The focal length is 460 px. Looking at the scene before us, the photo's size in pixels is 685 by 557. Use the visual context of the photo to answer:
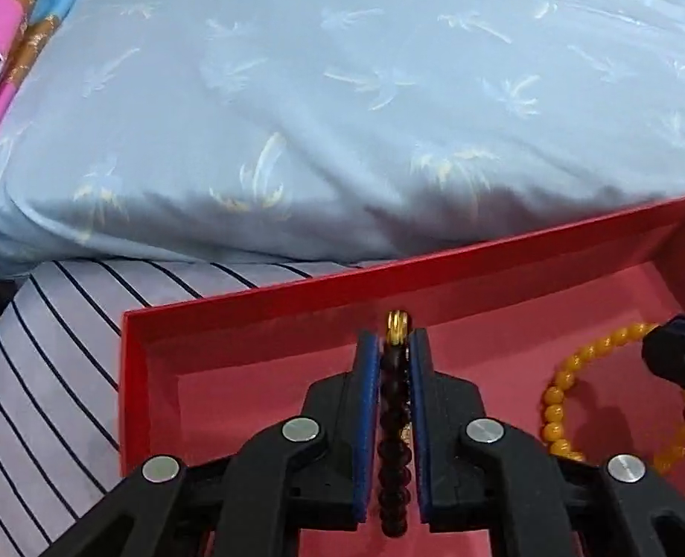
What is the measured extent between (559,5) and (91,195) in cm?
37.2

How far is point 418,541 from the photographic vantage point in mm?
139

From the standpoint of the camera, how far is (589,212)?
0.184 meters

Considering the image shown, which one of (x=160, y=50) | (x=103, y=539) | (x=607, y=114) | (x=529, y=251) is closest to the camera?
(x=103, y=539)

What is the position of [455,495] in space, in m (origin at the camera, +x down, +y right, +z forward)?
(0.034, 0.016, 0.064)

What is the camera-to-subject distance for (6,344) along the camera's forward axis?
19.0cm

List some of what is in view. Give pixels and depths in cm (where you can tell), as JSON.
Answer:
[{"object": "yellow bracelet", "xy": [555, 399]}, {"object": "dark bead bracelet", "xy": [395, 439]}, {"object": "light blue pillow", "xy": [429, 51], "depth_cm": 24.8}, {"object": "open red box", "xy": [272, 297], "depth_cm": 15.0}]

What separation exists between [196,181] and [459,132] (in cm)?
12.4

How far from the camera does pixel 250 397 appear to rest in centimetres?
17.1

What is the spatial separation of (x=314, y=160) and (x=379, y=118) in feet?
0.136

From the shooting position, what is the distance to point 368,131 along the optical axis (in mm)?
203

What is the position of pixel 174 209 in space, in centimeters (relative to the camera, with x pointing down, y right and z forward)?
(-2.9, -7.5, 19.3)

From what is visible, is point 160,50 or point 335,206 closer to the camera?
point 335,206

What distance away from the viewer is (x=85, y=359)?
0.610 ft

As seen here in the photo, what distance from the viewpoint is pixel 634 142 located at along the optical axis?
0.202 meters

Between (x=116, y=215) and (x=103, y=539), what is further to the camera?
(x=116, y=215)

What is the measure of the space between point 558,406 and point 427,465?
0.363 feet

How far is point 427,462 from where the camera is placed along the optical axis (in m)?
0.072
